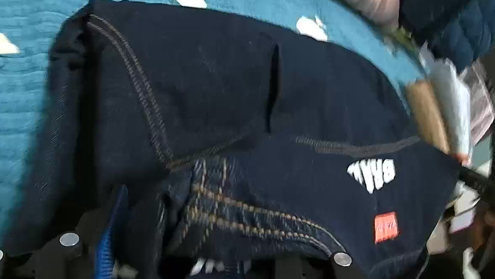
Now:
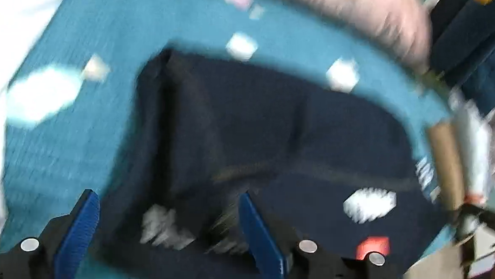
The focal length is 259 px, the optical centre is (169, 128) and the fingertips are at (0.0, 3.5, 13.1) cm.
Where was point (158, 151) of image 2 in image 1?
[77, 147]
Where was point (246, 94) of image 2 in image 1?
[198, 51]
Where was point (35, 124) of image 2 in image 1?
out of view
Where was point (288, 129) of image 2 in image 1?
[257, 93]
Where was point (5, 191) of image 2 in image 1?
out of view
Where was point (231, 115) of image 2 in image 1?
[177, 83]
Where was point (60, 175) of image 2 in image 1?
out of view
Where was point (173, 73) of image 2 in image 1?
[96, 34]
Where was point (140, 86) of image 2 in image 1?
[53, 60]
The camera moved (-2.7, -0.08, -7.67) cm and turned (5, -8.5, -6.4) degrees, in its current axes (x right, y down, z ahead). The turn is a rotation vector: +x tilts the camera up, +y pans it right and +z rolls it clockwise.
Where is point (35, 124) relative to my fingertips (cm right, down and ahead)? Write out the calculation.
Same point in image 1: out of view, so can't triangulate
Depth by eye ≈ 24.4 cm
Right of the camera ≈ -13.9 cm
Down from the camera ≈ -0.4 cm
From the fingertips = (right, down, depth) - fingertips = (-13.9, -0.4, 24.4) - (0.0, 3.5, 13.1) = (-13.9, -3.9, 11.3) cm
If I closed now, would that point be between the fingertips? no
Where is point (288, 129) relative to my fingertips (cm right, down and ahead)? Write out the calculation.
Same point in image 1: (257, 93)
Lens distortion: too large to triangulate
Depth by eye ≈ 29.0 cm
Right of the camera ≈ 14.5 cm
Down from the camera ≈ 0.2 cm
From the fingertips = (right, down, depth) - fingertips = (14.5, 0.2, 29.0) - (0.0, 3.5, 13.1) = (14.5, -3.3, 15.9) cm
If I closed now, would that point be between the fingertips? no
